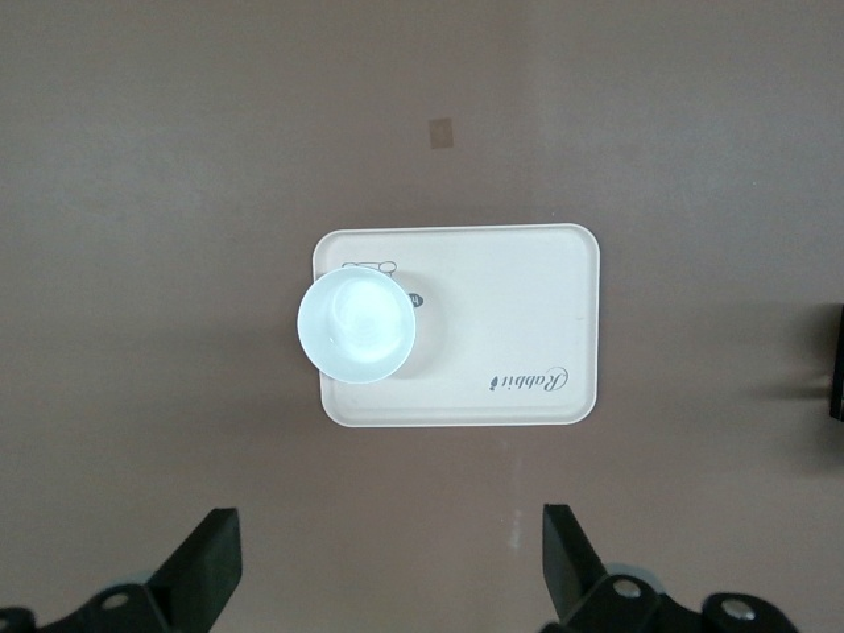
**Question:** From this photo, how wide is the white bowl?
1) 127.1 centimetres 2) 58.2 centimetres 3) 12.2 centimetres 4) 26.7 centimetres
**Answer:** 3

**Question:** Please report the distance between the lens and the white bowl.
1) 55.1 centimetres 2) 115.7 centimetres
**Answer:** 1

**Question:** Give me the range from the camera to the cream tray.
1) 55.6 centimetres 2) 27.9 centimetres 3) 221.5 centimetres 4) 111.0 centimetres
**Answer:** 1

